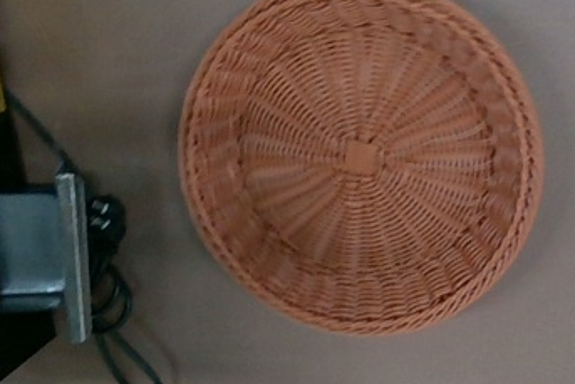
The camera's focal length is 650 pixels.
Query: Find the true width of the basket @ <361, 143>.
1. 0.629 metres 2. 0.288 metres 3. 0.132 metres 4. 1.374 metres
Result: 2
